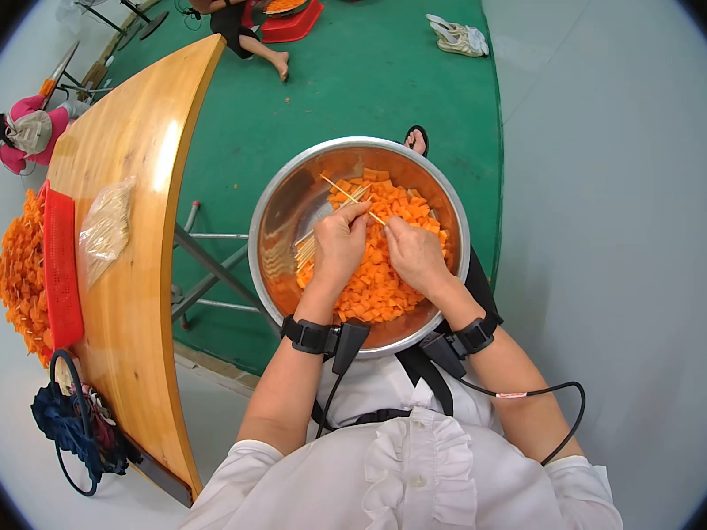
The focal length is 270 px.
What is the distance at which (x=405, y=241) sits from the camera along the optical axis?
12.53 inches

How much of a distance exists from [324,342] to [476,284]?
28.5 cm

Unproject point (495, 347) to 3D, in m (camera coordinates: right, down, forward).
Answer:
(0.172, 0.101, 0.288)

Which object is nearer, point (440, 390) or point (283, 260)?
point (440, 390)

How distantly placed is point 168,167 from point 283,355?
26.3 cm

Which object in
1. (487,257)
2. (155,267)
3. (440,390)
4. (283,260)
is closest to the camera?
(155,267)

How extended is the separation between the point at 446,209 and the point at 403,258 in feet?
0.369

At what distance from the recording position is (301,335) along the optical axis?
29.5cm

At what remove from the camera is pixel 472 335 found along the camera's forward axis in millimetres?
294

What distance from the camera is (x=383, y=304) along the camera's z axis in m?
0.410

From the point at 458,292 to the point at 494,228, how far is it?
28.55 inches

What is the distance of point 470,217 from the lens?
36.53 inches

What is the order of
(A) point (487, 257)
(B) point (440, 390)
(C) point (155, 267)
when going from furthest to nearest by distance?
1. (A) point (487, 257)
2. (B) point (440, 390)
3. (C) point (155, 267)

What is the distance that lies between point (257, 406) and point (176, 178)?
0.285 metres

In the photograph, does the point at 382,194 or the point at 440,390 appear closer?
the point at 440,390

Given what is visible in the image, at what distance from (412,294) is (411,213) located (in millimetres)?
121

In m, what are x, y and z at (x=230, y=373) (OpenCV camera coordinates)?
(-0.479, 0.417, 0.917)

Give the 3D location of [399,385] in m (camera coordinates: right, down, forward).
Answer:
(0.061, 0.160, 0.334)

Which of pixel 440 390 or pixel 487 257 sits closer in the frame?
pixel 440 390

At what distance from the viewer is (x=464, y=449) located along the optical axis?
16.3 cm

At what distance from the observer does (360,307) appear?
1.337ft

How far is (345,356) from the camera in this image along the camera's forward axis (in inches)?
12.51

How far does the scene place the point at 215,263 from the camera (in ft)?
1.952
